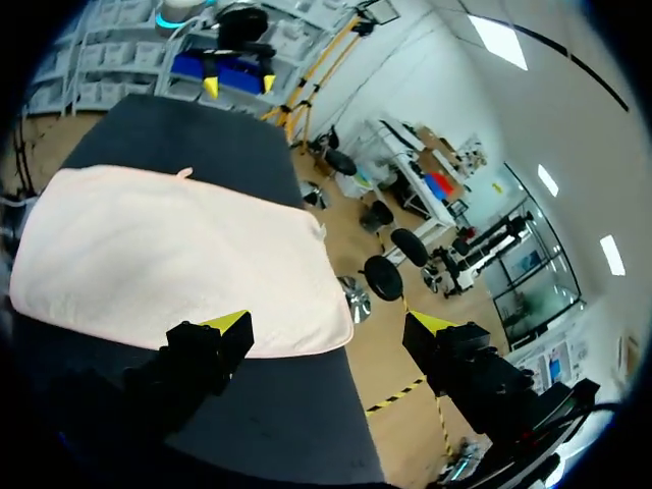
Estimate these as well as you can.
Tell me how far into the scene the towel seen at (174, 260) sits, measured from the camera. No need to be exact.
The camera is 0.3 meters from the towel seen at (174, 260).
